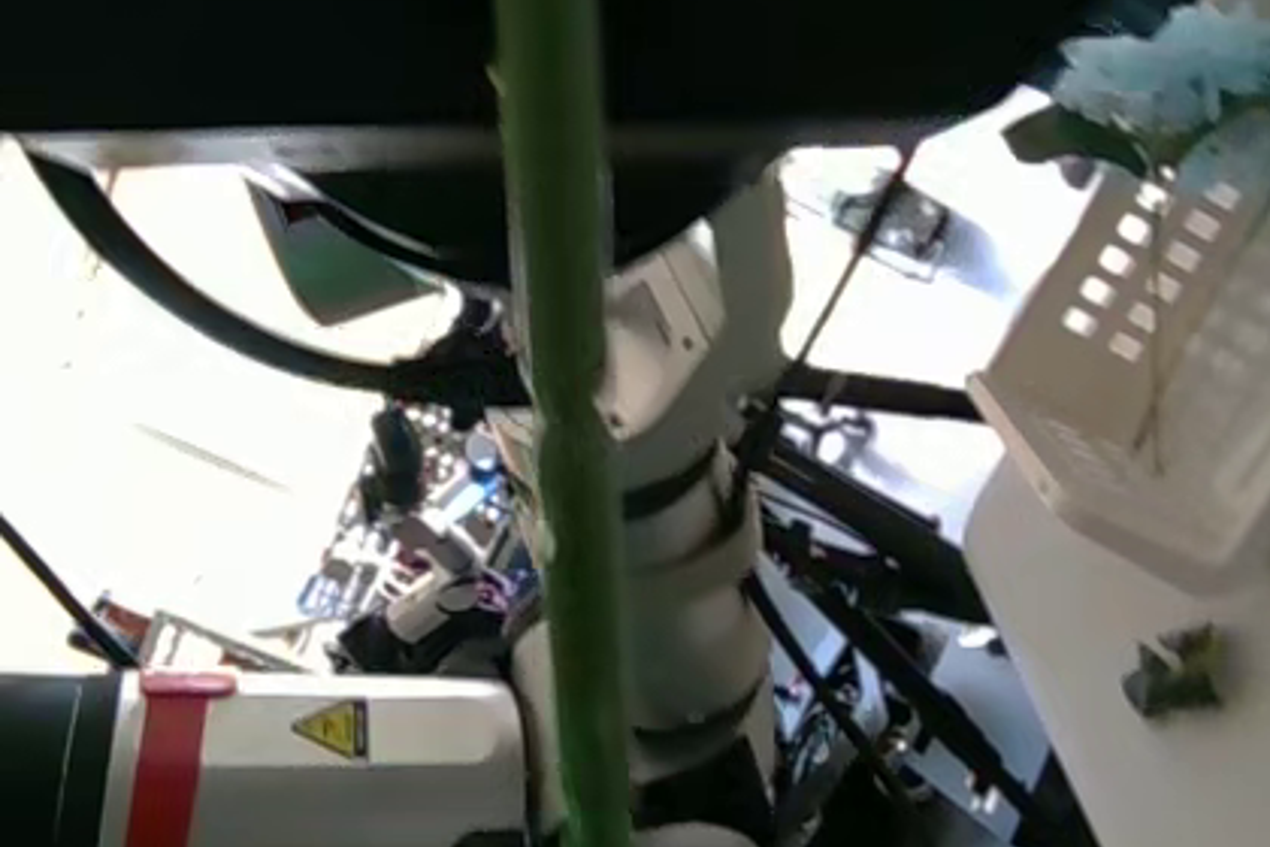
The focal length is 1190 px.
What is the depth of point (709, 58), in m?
0.107
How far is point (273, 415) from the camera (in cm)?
437.6
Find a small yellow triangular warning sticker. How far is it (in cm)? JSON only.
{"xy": [346, 727], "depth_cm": 40.8}
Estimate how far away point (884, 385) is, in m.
1.288
